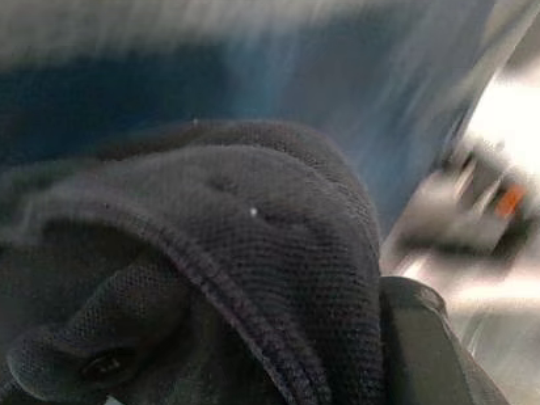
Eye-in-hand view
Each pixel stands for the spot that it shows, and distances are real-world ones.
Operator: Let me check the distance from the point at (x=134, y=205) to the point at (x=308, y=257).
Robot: approximately 1 inch
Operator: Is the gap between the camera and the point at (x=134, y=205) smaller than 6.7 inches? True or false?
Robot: true
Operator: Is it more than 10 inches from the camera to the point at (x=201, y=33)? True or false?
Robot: false
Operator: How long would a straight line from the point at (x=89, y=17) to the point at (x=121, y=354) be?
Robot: approximately 4 inches
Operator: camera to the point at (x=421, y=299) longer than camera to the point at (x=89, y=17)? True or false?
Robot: false
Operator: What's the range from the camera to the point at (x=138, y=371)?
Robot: approximately 3 inches
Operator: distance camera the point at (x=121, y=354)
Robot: approximately 3 inches
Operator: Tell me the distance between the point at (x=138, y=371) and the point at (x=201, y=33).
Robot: approximately 5 inches
